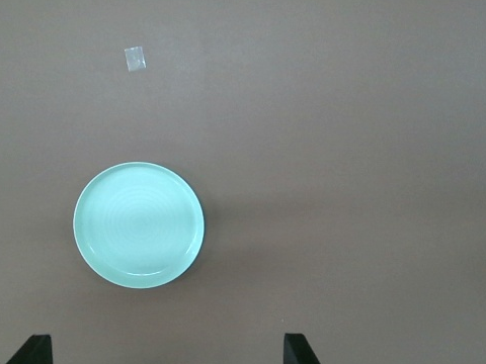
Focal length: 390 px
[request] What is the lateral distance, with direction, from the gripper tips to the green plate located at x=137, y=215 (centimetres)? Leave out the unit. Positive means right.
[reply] -7.2
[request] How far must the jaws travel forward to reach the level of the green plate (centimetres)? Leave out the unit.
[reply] 40.6
